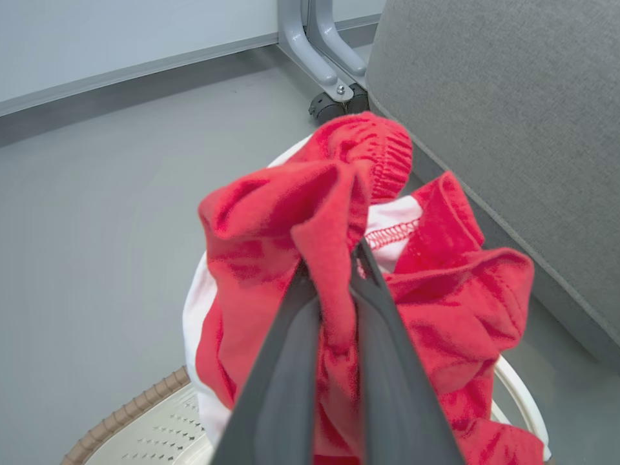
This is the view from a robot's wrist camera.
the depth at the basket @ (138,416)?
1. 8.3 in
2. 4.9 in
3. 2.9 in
1

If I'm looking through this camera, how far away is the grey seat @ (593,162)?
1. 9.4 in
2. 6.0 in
1

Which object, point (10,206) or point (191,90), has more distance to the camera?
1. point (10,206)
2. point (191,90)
2

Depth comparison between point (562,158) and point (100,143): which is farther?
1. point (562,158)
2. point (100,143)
2

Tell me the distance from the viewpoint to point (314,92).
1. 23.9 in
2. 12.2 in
1

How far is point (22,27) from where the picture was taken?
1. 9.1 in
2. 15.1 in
2

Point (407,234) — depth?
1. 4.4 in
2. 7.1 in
1

